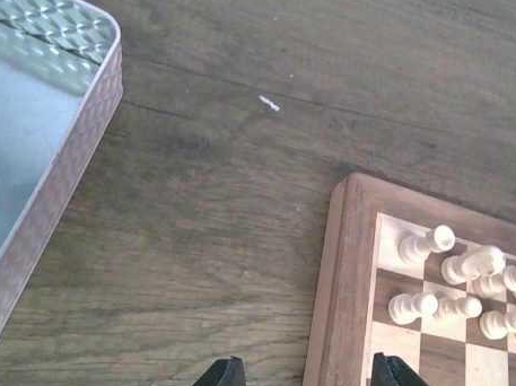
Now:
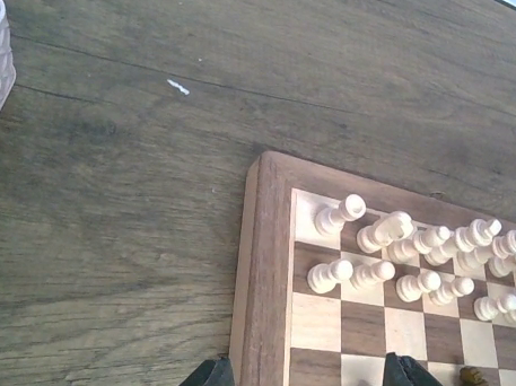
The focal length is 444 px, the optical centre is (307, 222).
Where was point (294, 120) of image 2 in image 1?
[381, 138]
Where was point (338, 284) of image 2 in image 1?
[419, 318]
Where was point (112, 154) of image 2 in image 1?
[204, 169]
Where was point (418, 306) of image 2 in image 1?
[502, 344]
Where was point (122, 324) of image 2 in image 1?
[204, 338]
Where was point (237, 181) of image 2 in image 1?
[321, 200]
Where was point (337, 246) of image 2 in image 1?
[420, 275]
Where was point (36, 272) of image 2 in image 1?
[130, 282]
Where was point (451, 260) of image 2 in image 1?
out of view
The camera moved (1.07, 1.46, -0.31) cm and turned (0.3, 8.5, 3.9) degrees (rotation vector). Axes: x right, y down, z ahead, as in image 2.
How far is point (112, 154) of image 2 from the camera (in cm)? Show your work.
Match in image 1: (204, 169)
Lens distortion: small
Without the rotation = (204, 169) rotated by (-0.3, -8.5, -3.9) degrees = (128, 179)
Shift in y = 179 - 154 = 25 px
Pixels from centre = 179 - 222 = -43 px
Depth = (focal length × move down - pixels from centre × move ahead) / shift = (444 × 1.46 - (-43) × (-0.31)) / 25 = (648.24 - 13.33) / 25 = 634.91 / 25 = 25.4 cm
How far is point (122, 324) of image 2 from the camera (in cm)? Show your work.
Match in image 1: (204, 338)
Lens distortion: small
Without the rotation = (204, 338) rotated by (-0.3, -8.5, -3.9) degrees = (140, 355)
Shift in y = 355 - 324 = 31 px
Pixels from centre = 355 - 222 = 133 px
Depth = (focal length × move down - pixels from centre × move ahead) / shift = (444 × 1.46 - 133 × (-0.31)) / 31 = (648.24 - (-41.23)) / 31 = 689.47 / 31 = 22.2 cm
